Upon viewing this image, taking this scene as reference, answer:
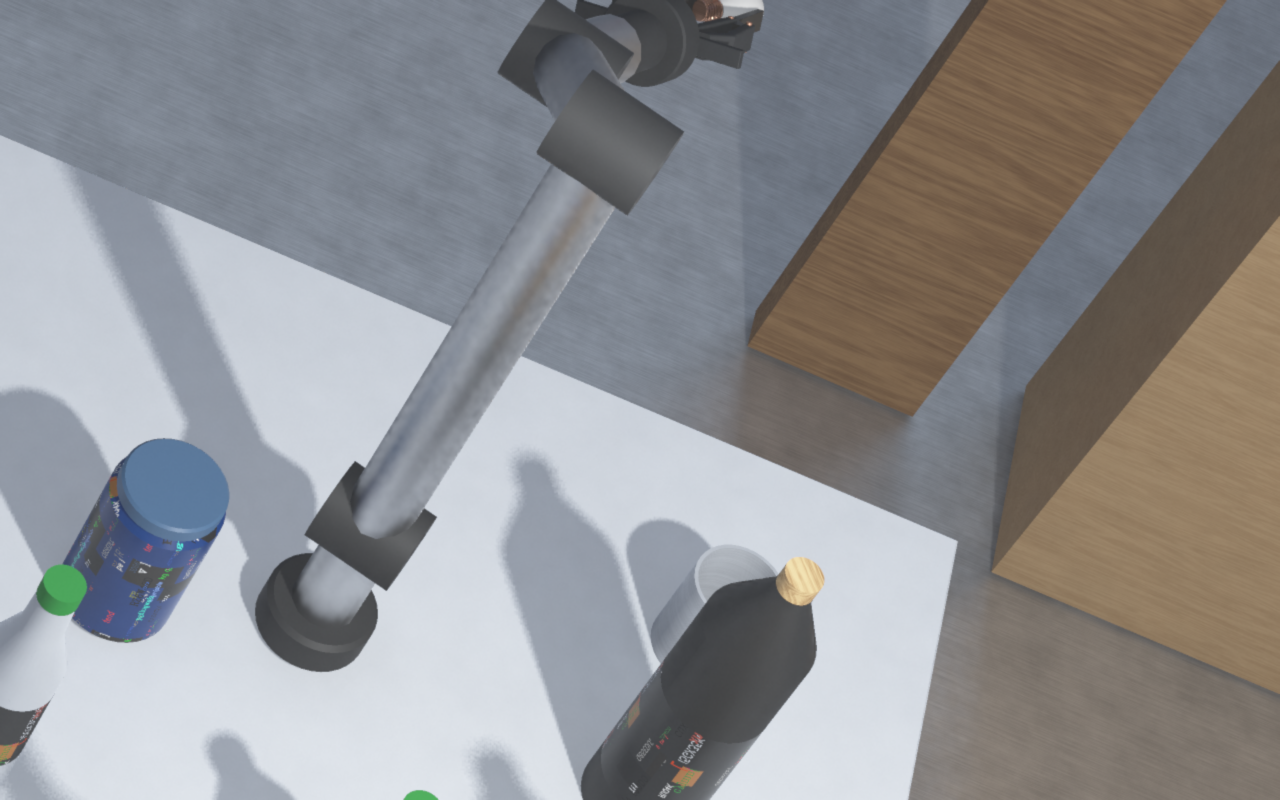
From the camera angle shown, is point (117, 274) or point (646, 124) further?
point (117, 274)

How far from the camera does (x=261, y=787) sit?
11.733ft

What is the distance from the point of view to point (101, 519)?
11.553 feet

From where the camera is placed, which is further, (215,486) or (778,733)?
(778,733)

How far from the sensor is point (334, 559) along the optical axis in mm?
3578

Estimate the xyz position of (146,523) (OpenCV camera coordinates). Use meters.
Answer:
(-0.345, 0.086, 3.488)

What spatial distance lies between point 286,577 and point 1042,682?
1.474 m

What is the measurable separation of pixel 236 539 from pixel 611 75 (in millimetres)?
565

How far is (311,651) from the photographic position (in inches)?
142.79

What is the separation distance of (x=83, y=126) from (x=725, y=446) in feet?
3.850

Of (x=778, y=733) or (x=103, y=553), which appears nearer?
(x=103, y=553)

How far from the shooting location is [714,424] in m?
4.983

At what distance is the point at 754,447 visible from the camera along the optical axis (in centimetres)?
498.7

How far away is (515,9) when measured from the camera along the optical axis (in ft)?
17.077

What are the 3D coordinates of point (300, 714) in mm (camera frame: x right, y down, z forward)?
(-247, 229, 3626)

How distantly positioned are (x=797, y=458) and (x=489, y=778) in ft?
4.545

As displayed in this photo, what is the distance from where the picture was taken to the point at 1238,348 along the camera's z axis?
469.9 centimetres
